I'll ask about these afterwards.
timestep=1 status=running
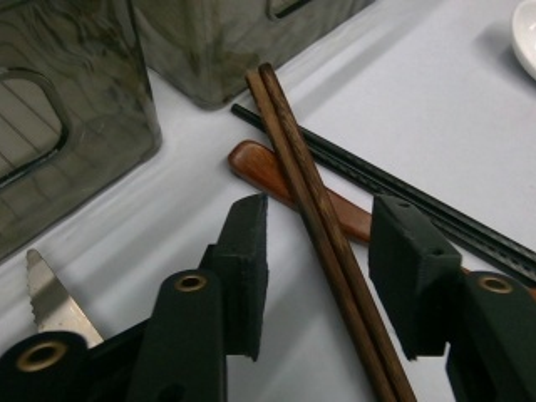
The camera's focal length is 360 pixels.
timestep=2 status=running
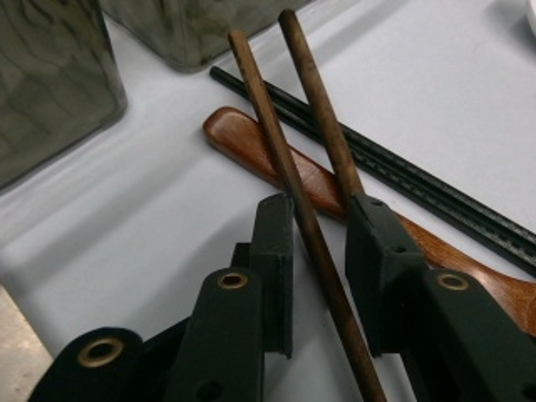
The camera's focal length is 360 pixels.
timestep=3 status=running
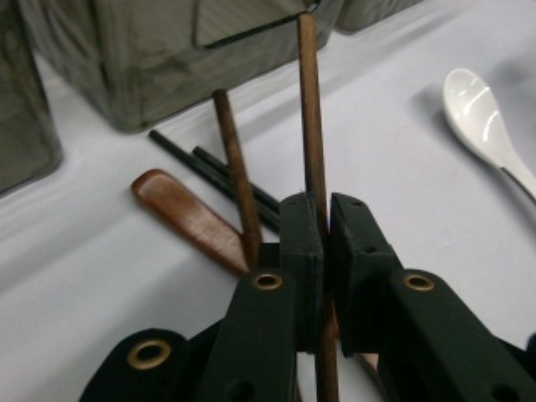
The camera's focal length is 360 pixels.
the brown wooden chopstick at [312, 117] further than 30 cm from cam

no

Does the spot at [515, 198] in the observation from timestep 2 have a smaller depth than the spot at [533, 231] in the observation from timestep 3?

yes

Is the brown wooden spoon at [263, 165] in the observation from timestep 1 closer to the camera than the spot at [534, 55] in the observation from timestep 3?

yes

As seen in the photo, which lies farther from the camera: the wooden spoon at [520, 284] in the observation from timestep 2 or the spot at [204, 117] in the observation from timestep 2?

the spot at [204, 117] in the observation from timestep 2

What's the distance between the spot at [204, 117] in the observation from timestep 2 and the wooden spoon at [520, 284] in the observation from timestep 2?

12.0 cm

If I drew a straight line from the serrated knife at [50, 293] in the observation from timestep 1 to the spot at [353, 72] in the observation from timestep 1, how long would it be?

16.7 cm

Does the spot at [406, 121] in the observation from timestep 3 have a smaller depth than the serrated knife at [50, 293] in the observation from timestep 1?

no

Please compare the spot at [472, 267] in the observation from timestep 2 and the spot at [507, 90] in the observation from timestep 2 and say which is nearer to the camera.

the spot at [472, 267] in the observation from timestep 2

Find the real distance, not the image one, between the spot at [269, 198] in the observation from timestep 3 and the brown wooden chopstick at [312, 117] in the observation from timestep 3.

5.4 cm

